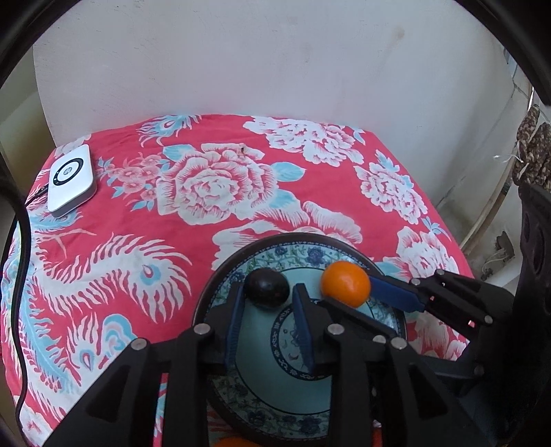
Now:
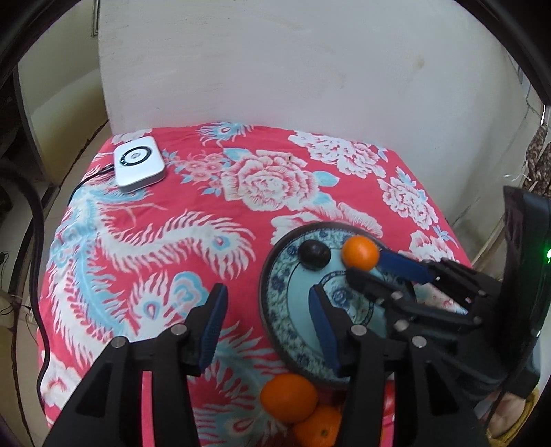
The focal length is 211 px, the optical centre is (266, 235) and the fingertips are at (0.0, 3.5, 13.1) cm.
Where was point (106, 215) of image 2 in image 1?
[39, 247]
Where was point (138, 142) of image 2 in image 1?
[73, 154]
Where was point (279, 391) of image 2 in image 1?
out of view
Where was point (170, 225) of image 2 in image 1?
[96, 255]
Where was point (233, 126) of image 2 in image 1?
[177, 118]
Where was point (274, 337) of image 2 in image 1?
[217, 397]
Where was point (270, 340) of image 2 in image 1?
[213, 400]
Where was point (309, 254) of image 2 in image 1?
[256, 289]
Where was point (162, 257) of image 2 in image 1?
[90, 296]
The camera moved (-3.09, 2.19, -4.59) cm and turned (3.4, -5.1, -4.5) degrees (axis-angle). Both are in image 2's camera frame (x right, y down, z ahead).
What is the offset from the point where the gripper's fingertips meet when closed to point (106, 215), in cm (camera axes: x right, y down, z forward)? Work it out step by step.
Same point in image 1: (39, 247)
Lens distortion: too large to triangulate
Estimated depth ~ 16.9 cm
Right of the camera ~ -16.2 cm
Down from the camera ~ -2.0 cm
Offset = (right, down, depth) - fingertips = (-16.2, -2.0, 16.9) - (0.0, 3.5, 13.1) = (-16.2, -5.5, 3.8) cm
Would the fingertips close on that exact spot? no
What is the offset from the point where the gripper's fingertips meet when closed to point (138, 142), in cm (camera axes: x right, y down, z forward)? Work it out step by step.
Same point in image 1: (73, 154)
Lens distortion: too large to triangulate
Estimated depth ~ 22.2 cm
Right of the camera ~ -16.8 cm
Down from the camera ~ -12.2 cm
Offset = (right, down, depth) - fingertips = (-16.8, -12.2, 22.2) - (0.0, 3.5, 13.1) = (-16.8, -15.7, 9.1) cm
Would the fingertips close on that exact spot? no
